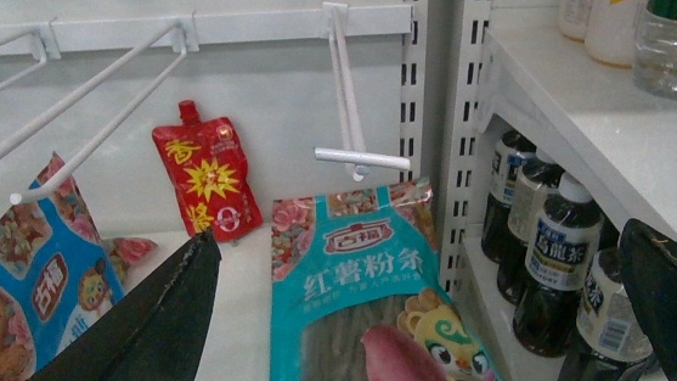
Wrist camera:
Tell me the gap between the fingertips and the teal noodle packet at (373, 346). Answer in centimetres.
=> 34.9 centimetres
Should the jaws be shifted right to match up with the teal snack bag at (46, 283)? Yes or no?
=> No
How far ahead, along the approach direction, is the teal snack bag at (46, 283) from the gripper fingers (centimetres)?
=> 15.4 centimetres
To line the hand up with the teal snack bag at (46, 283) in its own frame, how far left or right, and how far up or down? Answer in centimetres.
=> Left by 22.2 centimetres; down by 16.9 centimetres
